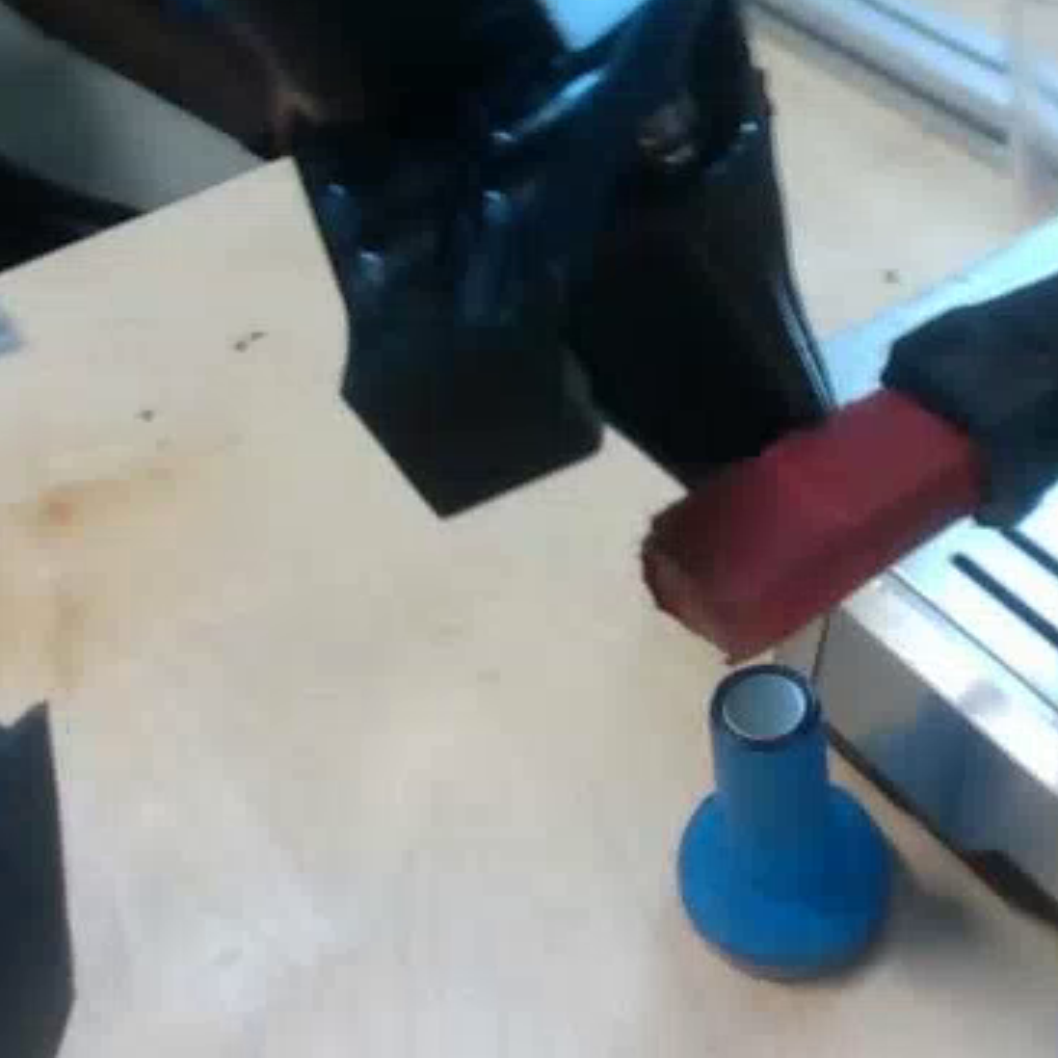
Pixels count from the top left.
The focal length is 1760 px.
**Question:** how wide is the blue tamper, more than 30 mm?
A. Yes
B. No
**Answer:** A

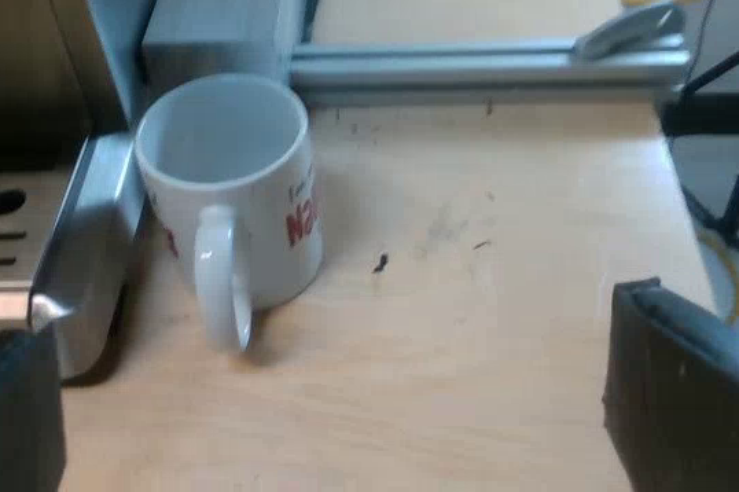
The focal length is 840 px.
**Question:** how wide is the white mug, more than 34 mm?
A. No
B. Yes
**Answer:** B

